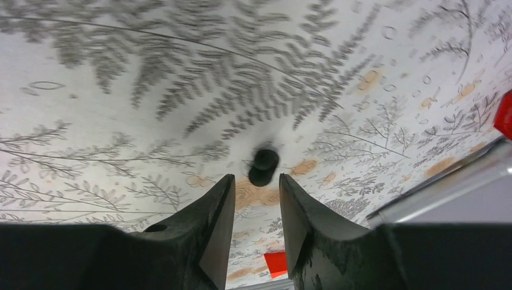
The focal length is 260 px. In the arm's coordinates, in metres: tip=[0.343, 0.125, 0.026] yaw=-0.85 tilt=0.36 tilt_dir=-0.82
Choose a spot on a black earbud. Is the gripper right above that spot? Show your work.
Black earbud: at (265, 162)
Going straight down, the gripper lands at: (244, 151)
Offset right in the picture ≈ 0.013 m
Offset up in the picture ≈ -0.013 m
Picture right, in the arm's axes = (cos(yaw), sin(yaw)) = (cos(-0.85), sin(-0.85)) = (0.660, -0.751)
Picture up, in the arm's axes = (-sin(yaw), cos(yaw)) = (0.751, 0.660)
Move = offset right × picture right + offset up × picture up = 0.013 × (0.660, -0.751) + (-0.013) × (0.751, 0.660) = (-0.001, -0.018) m
Target = tip + move = (0.343, 0.125) + (-0.001, -0.018) = (0.342, 0.107) m
Length of the move = √((-0.001)² + (-0.018)²) = 0.018 m
Lined up (within 0.02 m)? 0.018 < 0.02, so yes
